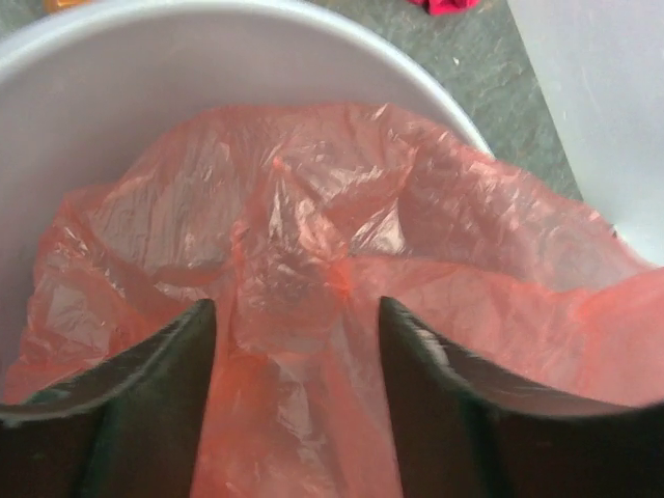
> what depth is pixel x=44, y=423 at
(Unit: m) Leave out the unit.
0.046
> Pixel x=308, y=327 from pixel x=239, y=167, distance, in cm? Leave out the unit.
6.4
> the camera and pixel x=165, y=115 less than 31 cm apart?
yes
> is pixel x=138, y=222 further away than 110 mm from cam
yes
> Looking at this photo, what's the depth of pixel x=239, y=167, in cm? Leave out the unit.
16.5
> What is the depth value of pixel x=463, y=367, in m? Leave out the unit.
0.088
